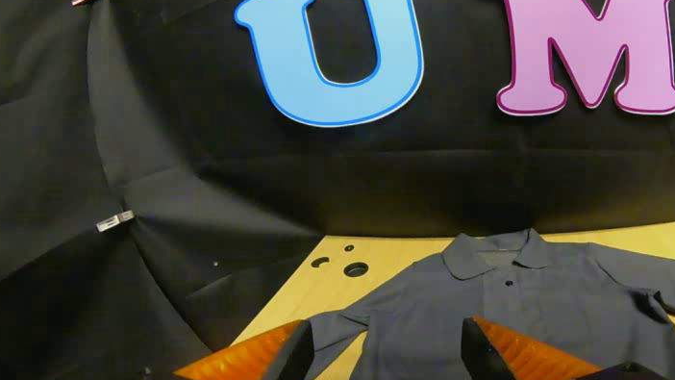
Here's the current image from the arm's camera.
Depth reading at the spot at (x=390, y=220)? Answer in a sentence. The depth is 67.2cm.
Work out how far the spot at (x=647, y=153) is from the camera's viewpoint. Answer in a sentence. It's roughly 31.9cm from the lens.
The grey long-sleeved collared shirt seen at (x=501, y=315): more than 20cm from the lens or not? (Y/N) Y
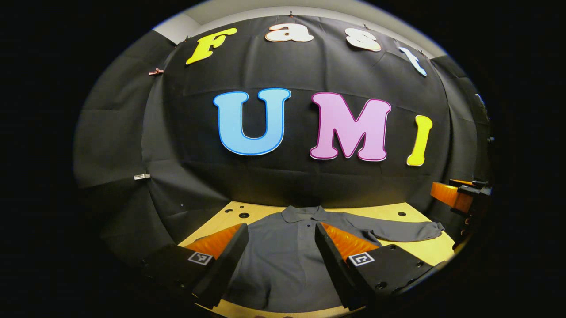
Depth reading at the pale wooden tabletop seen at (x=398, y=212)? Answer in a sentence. The depth is 52.6cm.
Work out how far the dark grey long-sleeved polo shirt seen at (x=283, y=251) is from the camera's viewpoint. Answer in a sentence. It's roughly 36.7cm from the lens.
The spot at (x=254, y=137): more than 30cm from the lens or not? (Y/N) Y
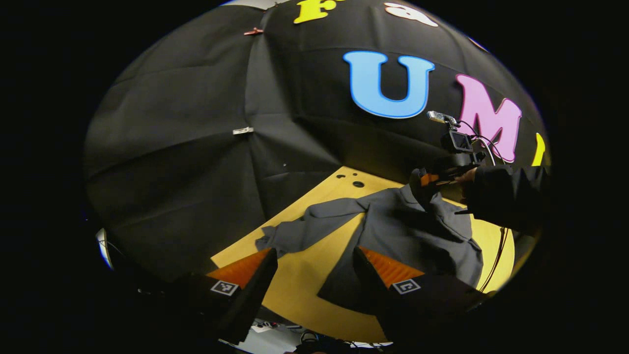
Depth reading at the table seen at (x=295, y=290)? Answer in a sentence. The depth is 25.0cm.
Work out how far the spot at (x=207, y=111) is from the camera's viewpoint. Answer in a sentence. It's roughly 49.4cm from the lens.
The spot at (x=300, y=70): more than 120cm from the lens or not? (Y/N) N
